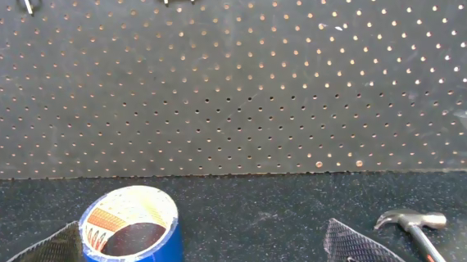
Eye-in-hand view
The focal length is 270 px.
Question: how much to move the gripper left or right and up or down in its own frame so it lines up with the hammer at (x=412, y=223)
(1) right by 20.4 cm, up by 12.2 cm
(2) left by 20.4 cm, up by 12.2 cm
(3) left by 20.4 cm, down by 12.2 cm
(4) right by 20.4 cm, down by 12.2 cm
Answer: (4)

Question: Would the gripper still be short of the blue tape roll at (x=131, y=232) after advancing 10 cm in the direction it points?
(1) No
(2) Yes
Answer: (2)

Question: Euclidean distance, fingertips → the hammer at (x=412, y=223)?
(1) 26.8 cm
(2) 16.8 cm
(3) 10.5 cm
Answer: (1)

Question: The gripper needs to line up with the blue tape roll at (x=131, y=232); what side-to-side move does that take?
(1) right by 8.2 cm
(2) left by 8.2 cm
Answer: (2)

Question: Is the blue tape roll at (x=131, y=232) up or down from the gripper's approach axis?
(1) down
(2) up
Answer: (1)

